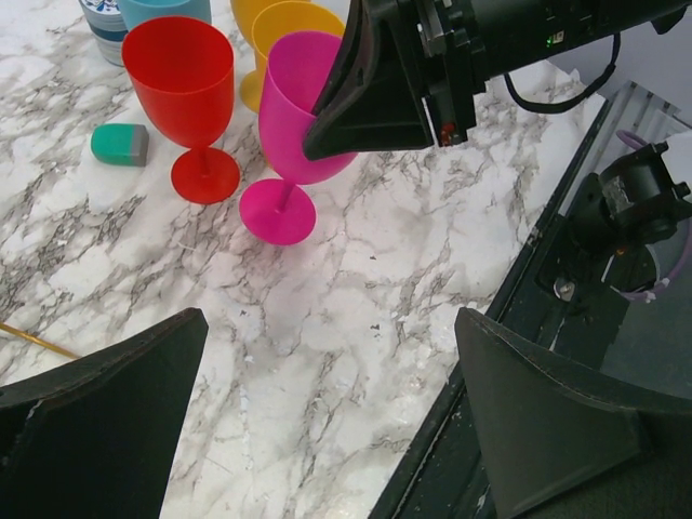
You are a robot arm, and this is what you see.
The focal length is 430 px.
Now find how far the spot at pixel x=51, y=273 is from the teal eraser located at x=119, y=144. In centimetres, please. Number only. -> 15.1
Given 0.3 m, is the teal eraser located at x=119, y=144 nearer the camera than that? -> No.
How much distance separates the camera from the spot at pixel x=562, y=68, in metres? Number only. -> 0.697
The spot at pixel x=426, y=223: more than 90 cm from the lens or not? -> No.
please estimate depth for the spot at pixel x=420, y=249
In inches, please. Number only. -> 19.5
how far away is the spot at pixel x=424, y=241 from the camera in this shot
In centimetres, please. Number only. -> 49.9
